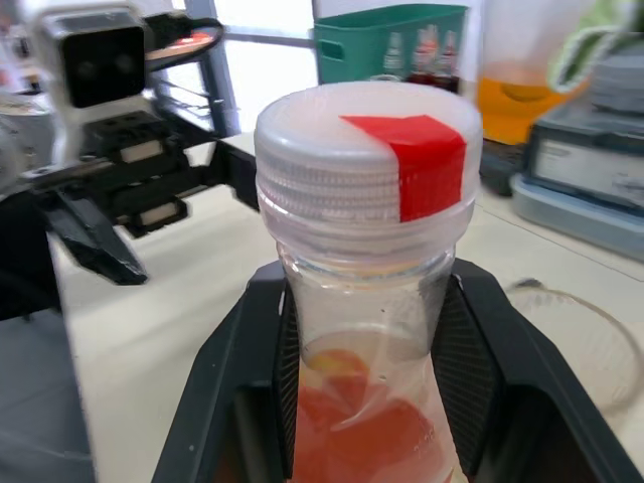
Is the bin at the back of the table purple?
No, it is green.

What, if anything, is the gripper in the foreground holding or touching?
The gripper is holding a clear plastic bottle with a whitish lid.

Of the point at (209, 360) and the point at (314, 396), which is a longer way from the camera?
The point at (314, 396) is further away.

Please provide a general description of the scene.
A clear plastic bottle stands upright between two dark gripper fingers above a pale tabletop. Another robotic gripper is visible on the left, while a green bin and various containers appear blurred in the background. One of the background containers holds an orange liquid.

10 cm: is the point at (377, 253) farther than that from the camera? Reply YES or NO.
NO

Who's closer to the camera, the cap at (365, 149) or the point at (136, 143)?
It looks like the cap at (365, 149) is nearer.

